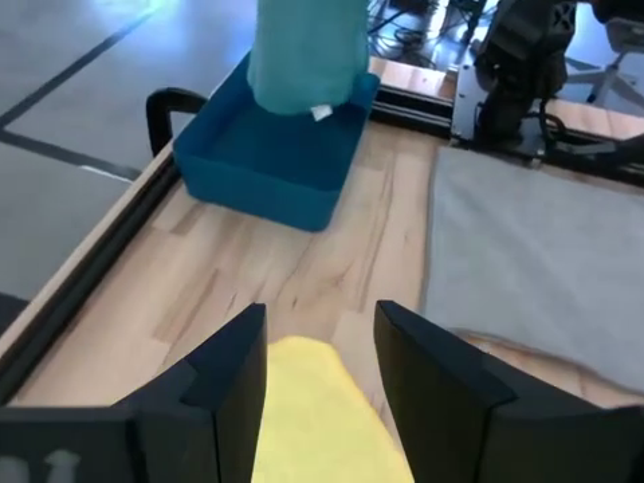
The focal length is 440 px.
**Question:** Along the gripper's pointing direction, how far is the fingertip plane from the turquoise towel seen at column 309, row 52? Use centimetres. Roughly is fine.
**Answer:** 43 centimetres

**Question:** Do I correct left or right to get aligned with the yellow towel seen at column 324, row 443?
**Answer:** right

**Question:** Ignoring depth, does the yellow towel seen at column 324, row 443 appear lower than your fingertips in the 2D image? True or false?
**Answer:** true

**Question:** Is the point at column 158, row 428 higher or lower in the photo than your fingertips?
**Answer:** lower

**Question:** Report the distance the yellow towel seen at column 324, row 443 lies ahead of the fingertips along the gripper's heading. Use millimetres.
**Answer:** 167 millimetres

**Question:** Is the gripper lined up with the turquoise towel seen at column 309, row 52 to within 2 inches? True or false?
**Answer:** false

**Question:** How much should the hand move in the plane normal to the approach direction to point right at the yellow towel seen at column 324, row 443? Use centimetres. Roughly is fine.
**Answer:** 2 centimetres to the right / 20 centimetres down

